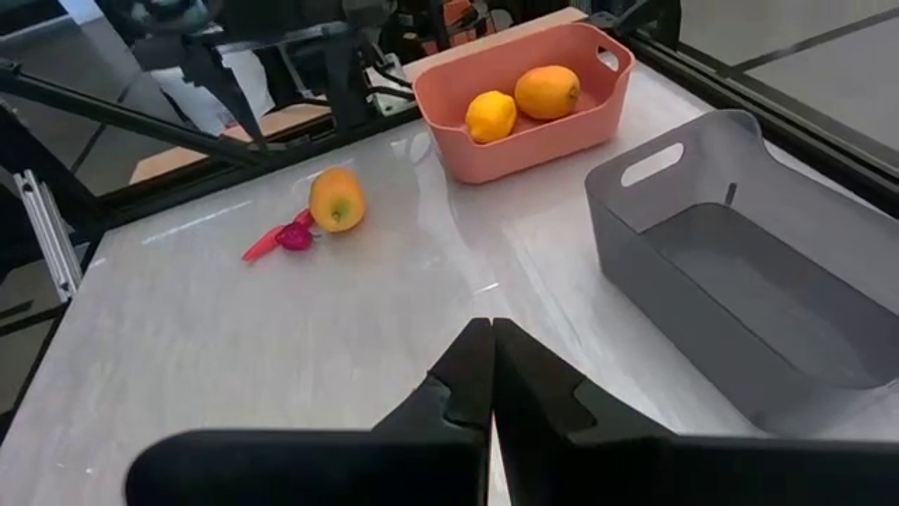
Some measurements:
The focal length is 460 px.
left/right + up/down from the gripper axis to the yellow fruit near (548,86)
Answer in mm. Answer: In the gripper frame, pointing the fingers straight at the yellow fruit near (548,86) calls for a shift of 93 mm to the right and 54 mm up.
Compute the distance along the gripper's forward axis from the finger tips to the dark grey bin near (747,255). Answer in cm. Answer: About 22.3 cm along the axis.
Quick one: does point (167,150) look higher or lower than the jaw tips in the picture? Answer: Point (167,150) is higher in the picture.
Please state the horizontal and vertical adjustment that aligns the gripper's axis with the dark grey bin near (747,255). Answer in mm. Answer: You'd move 212 mm to the right and 63 mm down.
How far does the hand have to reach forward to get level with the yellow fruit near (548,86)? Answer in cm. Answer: Close to 42.0 cm.
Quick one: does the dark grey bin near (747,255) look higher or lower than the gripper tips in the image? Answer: The dark grey bin near (747,255) is higher in the image.
